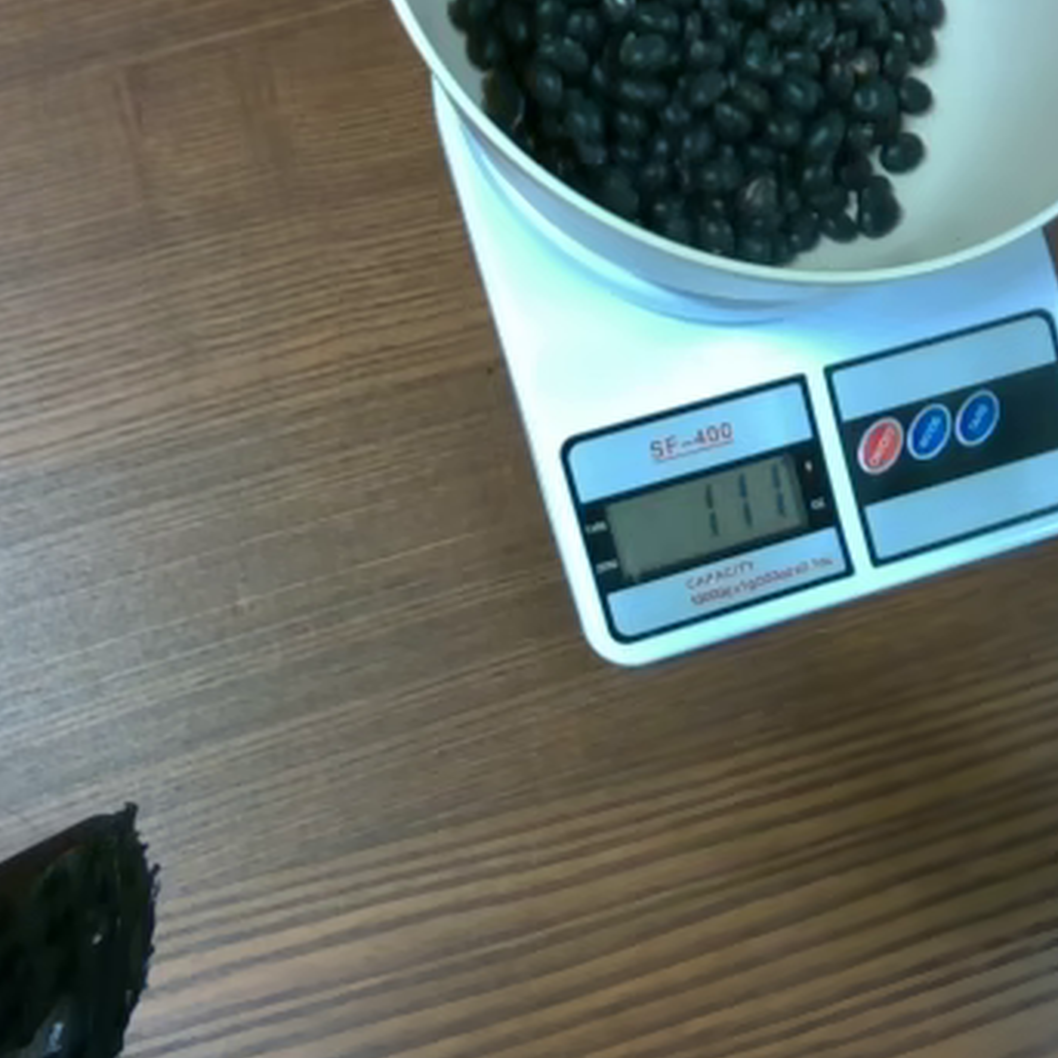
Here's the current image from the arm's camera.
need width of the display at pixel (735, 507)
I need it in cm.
Approximately 2.0 cm
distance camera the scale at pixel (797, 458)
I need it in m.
Approximately 0.265 m
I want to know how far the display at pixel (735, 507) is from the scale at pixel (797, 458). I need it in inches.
Approximately 0.8 in
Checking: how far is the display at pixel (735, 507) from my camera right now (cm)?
Approximately 26.4 cm
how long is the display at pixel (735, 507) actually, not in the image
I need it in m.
Approximately 0.051 m
